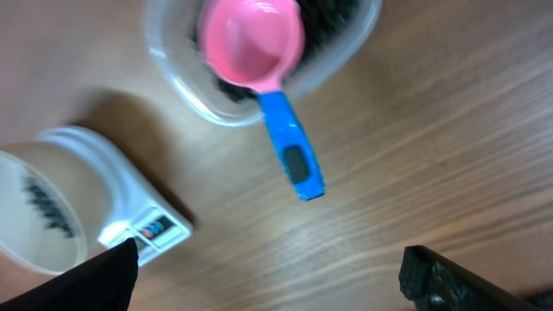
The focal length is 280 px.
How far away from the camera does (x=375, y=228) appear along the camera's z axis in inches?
12.44

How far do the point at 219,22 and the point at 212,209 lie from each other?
238 mm

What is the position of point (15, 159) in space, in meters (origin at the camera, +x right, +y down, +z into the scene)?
(-0.251, 0.004, 0.270)

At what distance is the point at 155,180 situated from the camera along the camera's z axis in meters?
0.373

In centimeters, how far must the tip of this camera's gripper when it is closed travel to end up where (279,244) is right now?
28.1

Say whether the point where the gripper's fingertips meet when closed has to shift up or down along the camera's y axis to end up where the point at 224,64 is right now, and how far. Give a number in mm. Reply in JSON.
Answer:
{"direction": "up", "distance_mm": 104}

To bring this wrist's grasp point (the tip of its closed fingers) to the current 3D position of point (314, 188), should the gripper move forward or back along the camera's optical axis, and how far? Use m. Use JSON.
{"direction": "forward", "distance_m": 0.107}

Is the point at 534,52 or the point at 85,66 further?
the point at 85,66

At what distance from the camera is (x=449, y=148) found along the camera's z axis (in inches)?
10.17

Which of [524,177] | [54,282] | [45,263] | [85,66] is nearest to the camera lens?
[54,282]

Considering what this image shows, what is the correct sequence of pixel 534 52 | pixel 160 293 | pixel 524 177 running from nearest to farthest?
pixel 534 52 < pixel 524 177 < pixel 160 293

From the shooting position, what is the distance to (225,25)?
0.681 feet

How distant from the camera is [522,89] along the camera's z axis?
0.736 ft

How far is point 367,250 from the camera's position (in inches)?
13.07

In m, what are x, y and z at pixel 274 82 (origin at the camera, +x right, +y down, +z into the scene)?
(0.001, -0.051, 0.198)

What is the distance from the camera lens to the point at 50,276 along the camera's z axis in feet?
1.843

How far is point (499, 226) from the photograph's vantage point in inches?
10.92

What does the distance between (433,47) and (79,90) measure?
38.8 cm

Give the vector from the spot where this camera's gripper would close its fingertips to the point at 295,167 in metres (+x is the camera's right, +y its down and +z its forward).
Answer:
(0.016, -0.026, 0.107)

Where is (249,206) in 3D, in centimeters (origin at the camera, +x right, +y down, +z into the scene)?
(-3.0, 6.4, 34.9)

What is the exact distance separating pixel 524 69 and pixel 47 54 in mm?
487

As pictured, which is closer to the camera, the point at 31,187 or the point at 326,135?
the point at 326,135

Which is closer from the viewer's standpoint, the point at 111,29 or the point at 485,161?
the point at 485,161

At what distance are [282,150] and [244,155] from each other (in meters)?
0.124

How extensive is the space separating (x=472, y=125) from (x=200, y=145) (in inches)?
10.82

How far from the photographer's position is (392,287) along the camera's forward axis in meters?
0.346

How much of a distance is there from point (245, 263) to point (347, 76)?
0.286 metres
